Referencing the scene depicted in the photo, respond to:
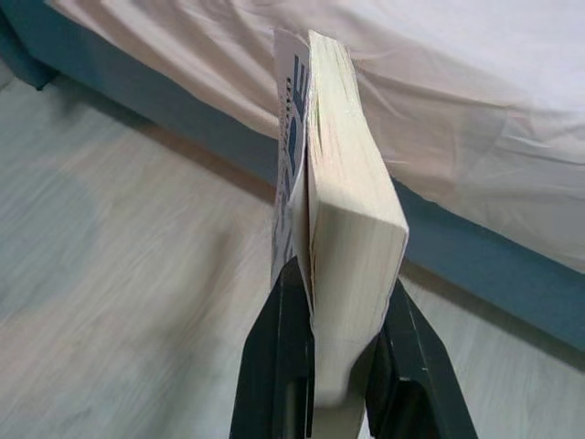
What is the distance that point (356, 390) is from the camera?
7.8 centimetres

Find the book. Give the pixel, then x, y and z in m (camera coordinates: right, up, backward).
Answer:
[343,210], at (0.008, 0.001, -0.063)

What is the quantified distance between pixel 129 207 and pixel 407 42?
2.022ft

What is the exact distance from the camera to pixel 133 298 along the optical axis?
0.67 m

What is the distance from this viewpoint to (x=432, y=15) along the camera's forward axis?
0.38 metres

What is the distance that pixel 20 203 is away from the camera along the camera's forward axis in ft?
2.41

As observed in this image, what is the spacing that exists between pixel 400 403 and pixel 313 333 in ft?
0.07

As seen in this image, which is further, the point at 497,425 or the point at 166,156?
the point at 166,156

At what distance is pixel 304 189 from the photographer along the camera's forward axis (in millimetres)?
81

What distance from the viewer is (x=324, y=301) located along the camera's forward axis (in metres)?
0.07

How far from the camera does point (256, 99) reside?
0.47m

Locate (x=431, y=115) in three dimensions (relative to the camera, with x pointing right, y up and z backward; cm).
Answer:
(14.0, 10.3, -37.8)

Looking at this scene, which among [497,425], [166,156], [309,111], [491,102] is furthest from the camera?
[166,156]

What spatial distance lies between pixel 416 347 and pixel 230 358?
62.9cm

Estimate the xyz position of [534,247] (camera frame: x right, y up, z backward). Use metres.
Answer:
(0.286, -0.037, -0.441)

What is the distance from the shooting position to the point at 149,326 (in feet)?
2.15

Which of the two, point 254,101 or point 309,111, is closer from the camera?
point 309,111
